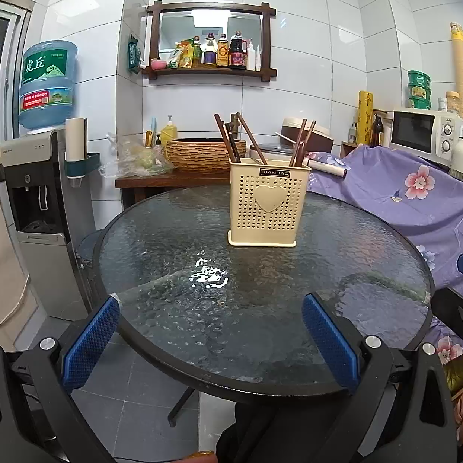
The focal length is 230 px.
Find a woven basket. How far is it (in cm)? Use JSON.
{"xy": [188, 156], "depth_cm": 94.1}
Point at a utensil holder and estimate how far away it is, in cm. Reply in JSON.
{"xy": [266, 195], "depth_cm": 38.5}
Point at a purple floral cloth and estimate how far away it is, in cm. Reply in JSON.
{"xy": [396, 183], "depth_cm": 76.8}
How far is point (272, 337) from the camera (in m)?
0.241
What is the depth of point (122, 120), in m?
0.934
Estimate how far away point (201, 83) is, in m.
1.148
